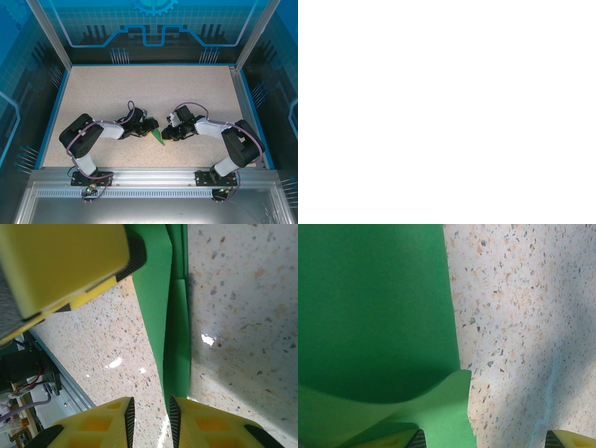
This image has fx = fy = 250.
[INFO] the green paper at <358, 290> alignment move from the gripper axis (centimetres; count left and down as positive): [+3.4, -5.6]
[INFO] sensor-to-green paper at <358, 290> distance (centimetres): 6.7
